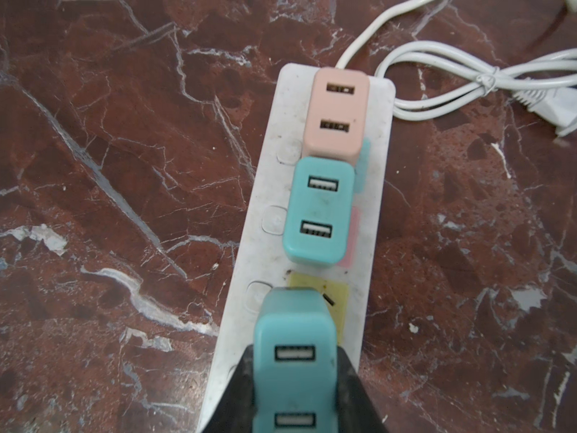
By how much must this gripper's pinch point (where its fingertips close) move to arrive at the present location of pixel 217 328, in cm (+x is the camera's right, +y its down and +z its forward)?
(-4.7, 2.0, 7.0)

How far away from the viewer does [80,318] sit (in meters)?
0.170

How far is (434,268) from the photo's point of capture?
166 mm

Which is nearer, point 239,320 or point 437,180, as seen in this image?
point 239,320

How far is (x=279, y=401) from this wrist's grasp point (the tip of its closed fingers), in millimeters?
22

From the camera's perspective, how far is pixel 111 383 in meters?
0.161

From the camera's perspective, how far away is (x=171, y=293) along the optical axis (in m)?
0.170

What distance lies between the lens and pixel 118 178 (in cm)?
18.9

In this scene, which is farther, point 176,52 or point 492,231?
point 176,52

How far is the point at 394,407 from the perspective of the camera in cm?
15.0

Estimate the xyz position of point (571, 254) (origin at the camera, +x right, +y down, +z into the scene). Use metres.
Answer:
(0.192, 0.024, 0.163)

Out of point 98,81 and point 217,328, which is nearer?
point 217,328

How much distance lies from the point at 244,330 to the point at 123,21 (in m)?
0.265

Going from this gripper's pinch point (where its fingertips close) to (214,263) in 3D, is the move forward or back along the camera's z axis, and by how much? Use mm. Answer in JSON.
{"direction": "forward", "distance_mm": 79}

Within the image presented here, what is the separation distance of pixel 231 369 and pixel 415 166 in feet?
0.572

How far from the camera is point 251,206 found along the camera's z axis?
14.8 cm

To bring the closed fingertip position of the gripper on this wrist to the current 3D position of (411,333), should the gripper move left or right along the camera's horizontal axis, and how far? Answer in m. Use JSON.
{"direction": "right", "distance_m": 0.080}

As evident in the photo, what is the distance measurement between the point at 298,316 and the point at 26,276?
218 millimetres

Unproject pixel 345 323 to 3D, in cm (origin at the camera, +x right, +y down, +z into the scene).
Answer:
(3.1, 5.5, 13.3)

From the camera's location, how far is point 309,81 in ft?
0.531

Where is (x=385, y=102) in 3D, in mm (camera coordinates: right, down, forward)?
(62, -69, 157)

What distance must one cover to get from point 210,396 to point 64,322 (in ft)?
0.404

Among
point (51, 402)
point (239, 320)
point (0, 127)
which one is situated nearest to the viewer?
point (239, 320)

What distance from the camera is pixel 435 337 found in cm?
15.7

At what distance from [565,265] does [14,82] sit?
1.459 feet

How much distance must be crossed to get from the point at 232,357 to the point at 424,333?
12.2cm

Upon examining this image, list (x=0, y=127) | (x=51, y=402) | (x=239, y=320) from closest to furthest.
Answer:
(x=239, y=320) → (x=51, y=402) → (x=0, y=127)
